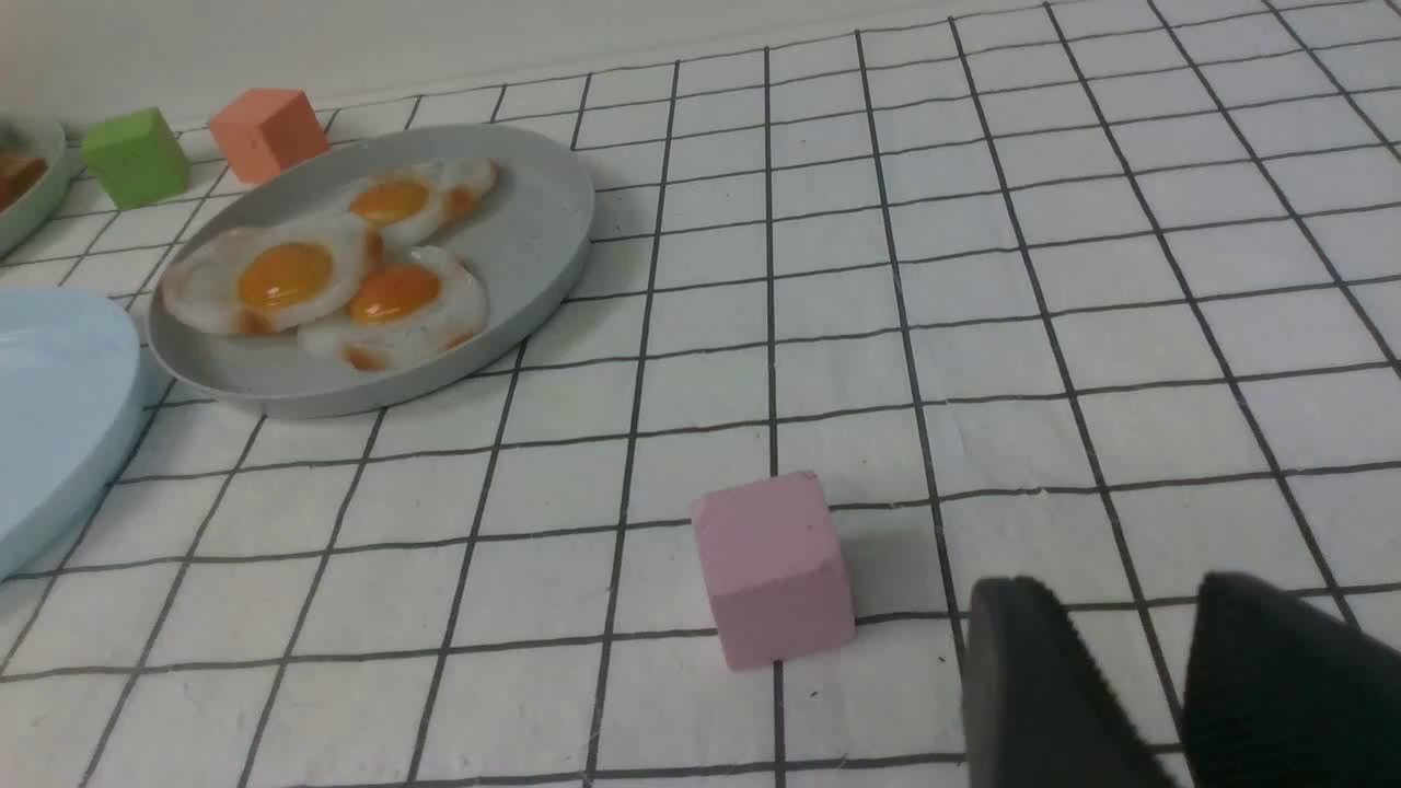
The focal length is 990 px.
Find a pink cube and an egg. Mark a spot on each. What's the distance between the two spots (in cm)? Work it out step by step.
Pink cube: pixel (766, 534), depth: about 24.8 cm
Egg: pixel (269, 277), depth: about 40.4 cm
Offset across the image: about 21.2 cm
Depth offset = 40.4 - 24.8 = 15.6 cm
Distance = sqrt(offset across the image^2 + depth offset^2) = sqrt(21.2^2 + 15.6^2) = 26.3 cm
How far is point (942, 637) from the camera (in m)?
0.261
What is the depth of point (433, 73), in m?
0.567
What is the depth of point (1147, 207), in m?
0.378
